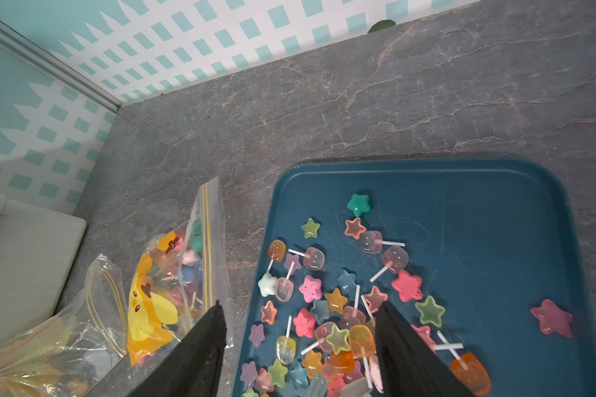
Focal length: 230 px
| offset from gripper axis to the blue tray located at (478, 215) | 6.5 inches right and 0.8 inches down |
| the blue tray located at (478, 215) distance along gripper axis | 4.5 inches |
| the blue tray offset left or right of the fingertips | 6.5 inches right |
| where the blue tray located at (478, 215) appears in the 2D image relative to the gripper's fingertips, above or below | above |
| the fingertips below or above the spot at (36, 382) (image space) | above |
